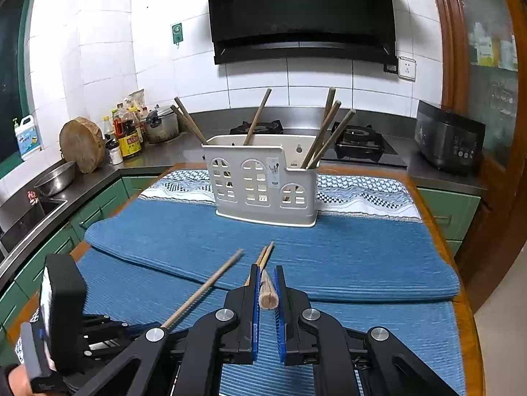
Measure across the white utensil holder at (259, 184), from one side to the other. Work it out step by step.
True size ≈ 15.6 cm
Edges: (259, 222), (260, 134)
Size in pixels = √((260 - 259)² + (222 - 134)²) = 88 px
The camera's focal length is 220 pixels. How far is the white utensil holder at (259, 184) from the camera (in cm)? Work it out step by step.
Distance from the camera = focal length · true size / size in pixels = 220 · 15.6 / 88 = 39.0 cm
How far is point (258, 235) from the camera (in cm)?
37.4
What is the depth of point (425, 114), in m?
0.621
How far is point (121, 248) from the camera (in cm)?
35.3
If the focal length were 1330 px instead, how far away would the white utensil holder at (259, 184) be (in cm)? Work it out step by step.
Distance from the camera = focal length · true size / size in pixels = 1330 · 15.6 / 88 = 235.8 cm
